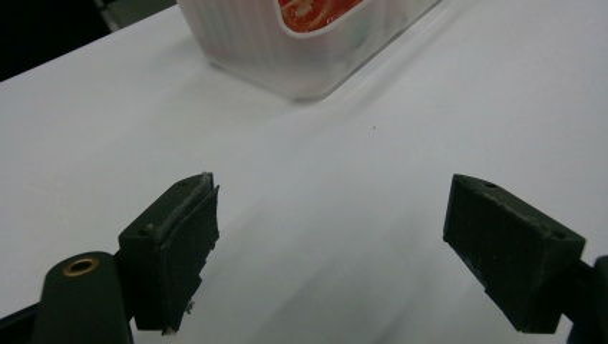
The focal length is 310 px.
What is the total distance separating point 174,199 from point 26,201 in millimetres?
175

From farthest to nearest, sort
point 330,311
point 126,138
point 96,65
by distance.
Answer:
point 96,65 → point 126,138 → point 330,311

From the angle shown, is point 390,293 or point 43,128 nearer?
point 390,293

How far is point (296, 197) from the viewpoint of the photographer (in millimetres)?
166

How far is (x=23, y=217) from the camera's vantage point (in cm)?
18.0

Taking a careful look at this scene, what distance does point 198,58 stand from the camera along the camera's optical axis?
0.917 feet

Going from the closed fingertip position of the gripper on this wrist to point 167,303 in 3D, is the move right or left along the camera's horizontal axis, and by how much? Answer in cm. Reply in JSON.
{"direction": "left", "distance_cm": 4.0}

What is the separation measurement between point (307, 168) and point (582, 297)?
0.427 ft

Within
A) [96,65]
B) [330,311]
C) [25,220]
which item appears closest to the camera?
[330,311]

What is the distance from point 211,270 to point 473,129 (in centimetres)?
16.3

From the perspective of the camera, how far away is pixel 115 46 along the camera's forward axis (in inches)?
12.60

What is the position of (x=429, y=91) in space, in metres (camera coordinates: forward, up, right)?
(0.209, 0.055, 0.084)

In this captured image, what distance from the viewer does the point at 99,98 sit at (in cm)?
25.7

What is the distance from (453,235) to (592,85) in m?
0.18

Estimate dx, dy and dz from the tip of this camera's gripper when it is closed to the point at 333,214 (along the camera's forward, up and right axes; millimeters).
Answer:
(42, -14, 5)

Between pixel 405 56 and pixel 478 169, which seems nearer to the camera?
pixel 478 169

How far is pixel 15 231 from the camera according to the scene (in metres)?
0.17

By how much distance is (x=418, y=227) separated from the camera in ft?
0.48

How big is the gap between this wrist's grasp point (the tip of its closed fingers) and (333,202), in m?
0.05

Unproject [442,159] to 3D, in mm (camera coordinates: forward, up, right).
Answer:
(170, 7, 75)

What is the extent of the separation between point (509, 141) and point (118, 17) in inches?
65.45

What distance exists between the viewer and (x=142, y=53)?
11.81 inches

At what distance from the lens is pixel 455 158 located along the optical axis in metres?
0.17

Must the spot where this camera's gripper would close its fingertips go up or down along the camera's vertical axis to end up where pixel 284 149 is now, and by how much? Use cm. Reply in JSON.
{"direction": "up", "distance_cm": 2.1}

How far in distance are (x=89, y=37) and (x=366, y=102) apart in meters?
1.60

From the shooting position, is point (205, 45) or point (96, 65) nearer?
point (205, 45)

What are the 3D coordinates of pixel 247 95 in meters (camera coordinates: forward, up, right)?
(0.231, 0.057, -0.042)
